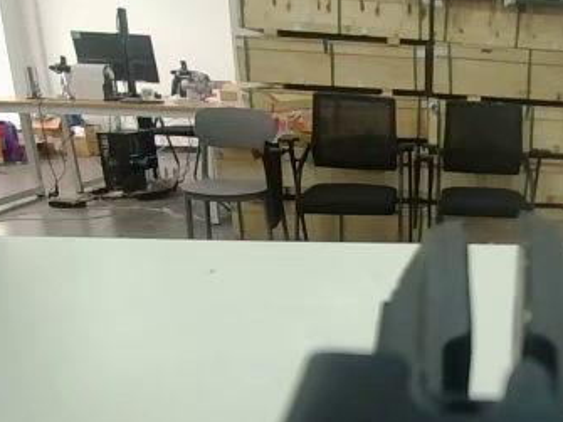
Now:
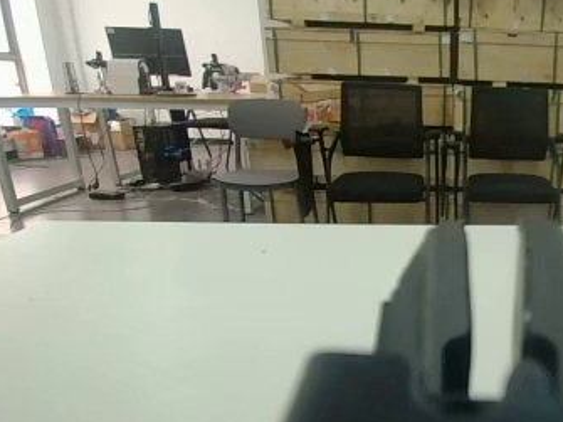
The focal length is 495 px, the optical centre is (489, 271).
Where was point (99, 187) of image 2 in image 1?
[60, 195]
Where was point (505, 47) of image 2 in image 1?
[479, 62]
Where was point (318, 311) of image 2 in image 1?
[264, 336]
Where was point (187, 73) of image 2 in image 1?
[155, 79]
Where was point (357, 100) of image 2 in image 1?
[329, 110]
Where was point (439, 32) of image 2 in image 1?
[414, 46]
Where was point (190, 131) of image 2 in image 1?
[157, 139]
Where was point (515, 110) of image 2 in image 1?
[489, 124]
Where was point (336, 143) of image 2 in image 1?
[307, 154]
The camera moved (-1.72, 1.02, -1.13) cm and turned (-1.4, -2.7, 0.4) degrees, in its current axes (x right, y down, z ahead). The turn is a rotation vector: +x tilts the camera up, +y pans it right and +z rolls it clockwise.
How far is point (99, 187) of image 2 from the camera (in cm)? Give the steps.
In image 1: (60, 195)
Lens distortion: small
With the camera's turn undone = (60, 195) rotated by (1.4, 2.7, -0.4) degrees = (97, 189)
Parallax in x = 97 − 99 = -2 px, too small to triangulate
Estimated depth ≈ 329.5 cm
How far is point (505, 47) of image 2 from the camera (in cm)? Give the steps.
In image 1: (479, 62)
Lens distortion: small
With the camera's turn undone = (479, 62) rotated by (1.4, 2.7, -0.4) degrees = (501, 48)
Parallax in x = 501 − 505 = -4 px, too small to triangulate
Estimated depth ≈ 242.8 cm
